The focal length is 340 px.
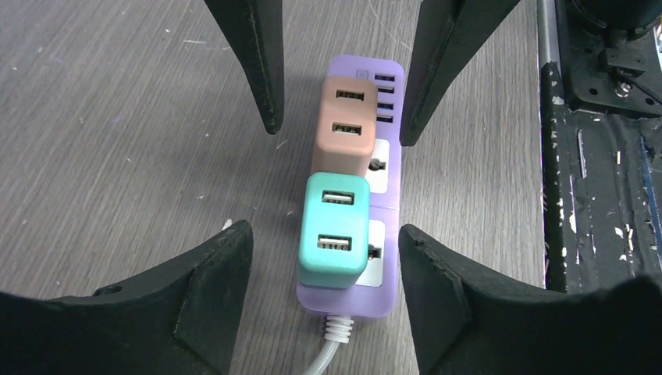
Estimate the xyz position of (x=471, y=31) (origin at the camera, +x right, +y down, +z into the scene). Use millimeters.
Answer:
(44, -49, 103)

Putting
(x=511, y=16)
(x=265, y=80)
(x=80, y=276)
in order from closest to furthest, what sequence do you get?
(x=265, y=80), (x=80, y=276), (x=511, y=16)

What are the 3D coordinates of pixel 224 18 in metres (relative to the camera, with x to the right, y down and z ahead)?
(-0.033, -0.053, 0.104)

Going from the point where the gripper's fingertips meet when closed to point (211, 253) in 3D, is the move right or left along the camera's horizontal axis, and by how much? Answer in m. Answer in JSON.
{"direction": "left", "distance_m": 0.034}

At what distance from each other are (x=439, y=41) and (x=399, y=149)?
0.09 m

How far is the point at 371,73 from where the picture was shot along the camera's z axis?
0.698ft

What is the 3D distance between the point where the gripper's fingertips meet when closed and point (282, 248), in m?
0.06

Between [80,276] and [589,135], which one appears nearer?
[80,276]

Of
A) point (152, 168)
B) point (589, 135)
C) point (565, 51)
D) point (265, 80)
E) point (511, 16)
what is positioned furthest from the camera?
point (511, 16)

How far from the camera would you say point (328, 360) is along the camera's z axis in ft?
0.55

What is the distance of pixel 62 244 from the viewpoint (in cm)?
19.3

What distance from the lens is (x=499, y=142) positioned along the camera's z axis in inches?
9.20

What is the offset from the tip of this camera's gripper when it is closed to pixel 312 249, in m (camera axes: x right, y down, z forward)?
(-0.004, 0.004, -0.028)

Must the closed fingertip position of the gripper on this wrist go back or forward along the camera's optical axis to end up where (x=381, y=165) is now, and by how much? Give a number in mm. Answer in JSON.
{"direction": "forward", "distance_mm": 42}

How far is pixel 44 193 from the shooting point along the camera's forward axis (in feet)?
0.67

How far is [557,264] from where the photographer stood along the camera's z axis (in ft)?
0.67

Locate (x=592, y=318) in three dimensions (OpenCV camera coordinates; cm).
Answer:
(3.4, 1.7, 4.4)

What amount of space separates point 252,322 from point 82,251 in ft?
0.35

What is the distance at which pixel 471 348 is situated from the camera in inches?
2.86

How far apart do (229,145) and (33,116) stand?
0.14 m

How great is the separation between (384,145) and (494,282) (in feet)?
0.40

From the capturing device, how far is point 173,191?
20.9cm

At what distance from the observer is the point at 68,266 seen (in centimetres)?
18.8

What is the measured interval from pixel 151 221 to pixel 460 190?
19.4 cm

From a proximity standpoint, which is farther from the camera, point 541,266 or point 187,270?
point 541,266
